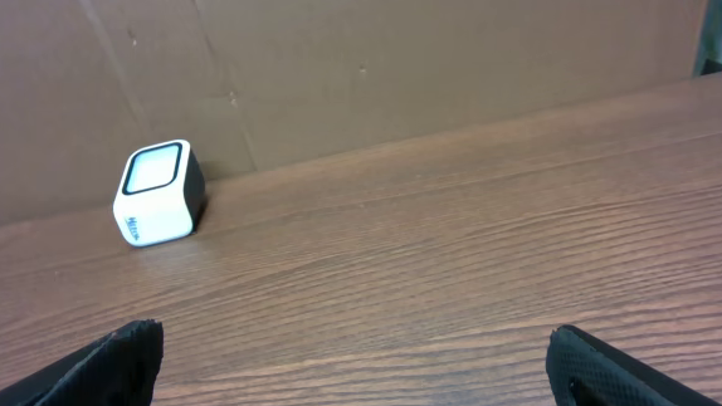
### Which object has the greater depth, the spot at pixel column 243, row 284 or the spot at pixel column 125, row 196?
The spot at pixel column 125, row 196

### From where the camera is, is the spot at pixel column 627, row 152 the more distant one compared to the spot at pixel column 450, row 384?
Yes

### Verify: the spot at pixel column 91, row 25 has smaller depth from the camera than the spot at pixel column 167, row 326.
No

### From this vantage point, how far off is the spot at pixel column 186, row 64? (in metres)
0.564 m

